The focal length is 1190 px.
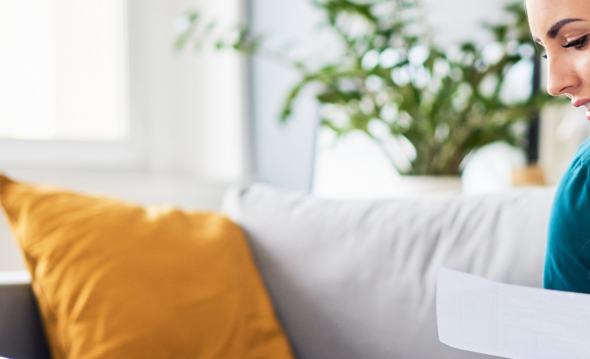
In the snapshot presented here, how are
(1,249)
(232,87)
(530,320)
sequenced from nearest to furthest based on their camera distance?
(530,320)
(1,249)
(232,87)

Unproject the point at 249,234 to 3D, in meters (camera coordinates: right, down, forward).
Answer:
(-0.09, 0.10, 2.25)

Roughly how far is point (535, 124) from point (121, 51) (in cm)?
127

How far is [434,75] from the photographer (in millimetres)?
2856

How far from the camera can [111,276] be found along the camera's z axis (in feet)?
6.74

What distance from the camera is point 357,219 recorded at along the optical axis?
219 centimetres

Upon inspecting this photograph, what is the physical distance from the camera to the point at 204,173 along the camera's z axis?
141 inches

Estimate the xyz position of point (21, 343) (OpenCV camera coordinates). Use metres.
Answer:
(-0.47, 0.28, 2.09)

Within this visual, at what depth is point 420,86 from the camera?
288 centimetres

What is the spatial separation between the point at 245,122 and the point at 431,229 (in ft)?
4.89

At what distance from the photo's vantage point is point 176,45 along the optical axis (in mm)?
3126

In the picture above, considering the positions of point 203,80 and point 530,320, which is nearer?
point 530,320

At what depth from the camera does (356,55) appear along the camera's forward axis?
2.91 meters

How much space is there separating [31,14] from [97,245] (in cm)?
138

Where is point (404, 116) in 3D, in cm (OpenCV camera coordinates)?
(27, -15, 291)

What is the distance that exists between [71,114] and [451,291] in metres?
2.51

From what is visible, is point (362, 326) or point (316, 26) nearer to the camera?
point (362, 326)

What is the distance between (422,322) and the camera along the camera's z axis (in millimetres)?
2024

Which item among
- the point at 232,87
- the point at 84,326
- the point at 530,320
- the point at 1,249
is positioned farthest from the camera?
the point at 232,87

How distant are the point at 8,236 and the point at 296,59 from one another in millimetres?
986

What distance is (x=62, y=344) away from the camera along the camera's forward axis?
2057mm

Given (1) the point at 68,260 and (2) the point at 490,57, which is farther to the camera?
(2) the point at 490,57

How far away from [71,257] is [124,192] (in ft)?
3.90
